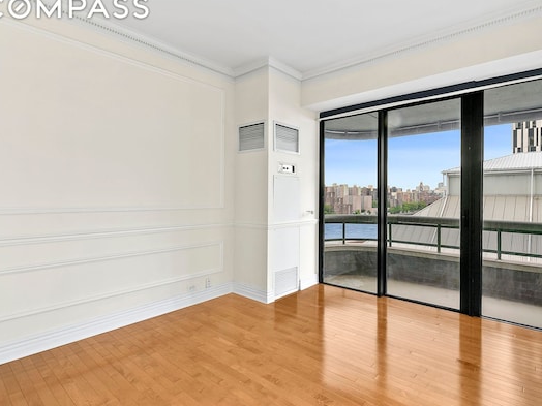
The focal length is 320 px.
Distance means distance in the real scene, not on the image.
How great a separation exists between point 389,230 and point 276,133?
1908 mm

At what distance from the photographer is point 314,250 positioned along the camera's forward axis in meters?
4.74

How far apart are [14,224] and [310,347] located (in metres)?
2.64

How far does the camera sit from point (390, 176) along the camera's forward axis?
159 inches

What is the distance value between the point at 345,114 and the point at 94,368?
153 inches

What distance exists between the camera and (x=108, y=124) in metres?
3.24

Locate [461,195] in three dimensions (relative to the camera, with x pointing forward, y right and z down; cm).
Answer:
(346, 214, -8)

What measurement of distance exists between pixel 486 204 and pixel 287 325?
8.11 ft

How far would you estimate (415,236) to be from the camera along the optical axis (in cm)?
383

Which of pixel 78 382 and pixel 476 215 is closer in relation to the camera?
pixel 78 382

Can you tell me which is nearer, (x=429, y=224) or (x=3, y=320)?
(x=3, y=320)

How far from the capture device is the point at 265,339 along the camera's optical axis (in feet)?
9.81

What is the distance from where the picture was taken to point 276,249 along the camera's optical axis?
13.5ft

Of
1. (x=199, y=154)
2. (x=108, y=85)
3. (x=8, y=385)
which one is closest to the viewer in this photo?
(x=8, y=385)

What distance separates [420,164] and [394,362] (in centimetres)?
230

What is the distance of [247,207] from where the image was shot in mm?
4214

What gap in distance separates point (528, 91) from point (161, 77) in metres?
3.82

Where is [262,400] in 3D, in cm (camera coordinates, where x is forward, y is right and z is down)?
(213, -5, 128)

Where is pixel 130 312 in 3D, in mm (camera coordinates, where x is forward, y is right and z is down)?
(3433, -1423, 1121)

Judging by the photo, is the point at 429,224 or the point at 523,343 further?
the point at 429,224

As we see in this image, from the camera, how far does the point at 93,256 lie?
10.4 feet

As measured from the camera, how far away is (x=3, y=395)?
2306 millimetres

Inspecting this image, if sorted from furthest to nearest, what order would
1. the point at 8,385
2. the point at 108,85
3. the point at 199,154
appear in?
the point at 199,154 → the point at 108,85 → the point at 8,385
